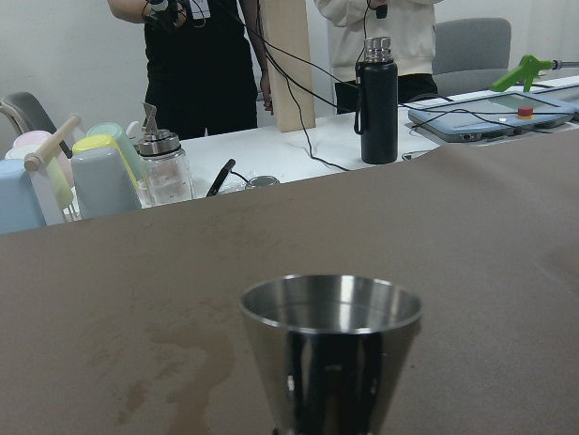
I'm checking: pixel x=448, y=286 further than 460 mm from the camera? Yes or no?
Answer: No
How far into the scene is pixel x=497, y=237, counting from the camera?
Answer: 374 mm
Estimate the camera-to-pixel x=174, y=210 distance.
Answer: 497 mm
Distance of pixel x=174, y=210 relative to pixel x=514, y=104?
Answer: 865 mm
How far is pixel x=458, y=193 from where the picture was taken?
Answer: 459 mm
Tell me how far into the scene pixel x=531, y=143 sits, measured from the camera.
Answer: 570 mm
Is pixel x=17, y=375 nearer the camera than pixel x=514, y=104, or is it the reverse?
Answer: Pixel x=17, y=375
